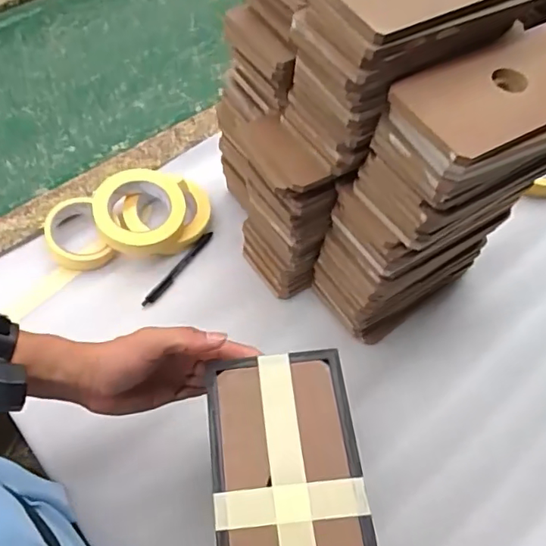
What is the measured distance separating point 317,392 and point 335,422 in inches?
1.06

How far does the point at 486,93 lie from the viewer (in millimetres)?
462

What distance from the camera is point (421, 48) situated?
1.388 ft

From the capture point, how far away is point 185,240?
0.66 meters

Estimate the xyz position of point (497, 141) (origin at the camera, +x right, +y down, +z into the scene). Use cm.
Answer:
(16.3, -9.8, 41.9)

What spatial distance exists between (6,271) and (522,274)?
64.2cm

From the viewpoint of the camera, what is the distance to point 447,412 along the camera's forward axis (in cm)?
60.2

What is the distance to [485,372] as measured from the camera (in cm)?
63.0

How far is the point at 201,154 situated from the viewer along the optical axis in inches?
29.20

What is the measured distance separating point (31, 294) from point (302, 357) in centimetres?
36.8

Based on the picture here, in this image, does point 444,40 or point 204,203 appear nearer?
point 444,40

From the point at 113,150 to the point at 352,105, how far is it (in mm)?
410

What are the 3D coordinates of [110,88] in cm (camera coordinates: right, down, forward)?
(-25.9, -28.7, 80.1)

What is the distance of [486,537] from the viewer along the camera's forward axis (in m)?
0.55

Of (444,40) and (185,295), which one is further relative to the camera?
(185,295)

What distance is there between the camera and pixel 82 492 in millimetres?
503

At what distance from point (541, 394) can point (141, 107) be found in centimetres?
64.6

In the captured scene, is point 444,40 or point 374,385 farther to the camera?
point 374,385

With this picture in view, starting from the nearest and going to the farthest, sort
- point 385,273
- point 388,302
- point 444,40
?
point 444,40 < point 385,273 < point 388,302

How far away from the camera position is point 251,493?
15.08 inches

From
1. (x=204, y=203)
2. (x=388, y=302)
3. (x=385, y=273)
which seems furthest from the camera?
(x=204, y=203)

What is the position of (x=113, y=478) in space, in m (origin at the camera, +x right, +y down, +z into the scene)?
(-0.166, 0.209, 0.514)

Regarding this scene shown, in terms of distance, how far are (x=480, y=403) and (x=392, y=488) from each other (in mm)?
144
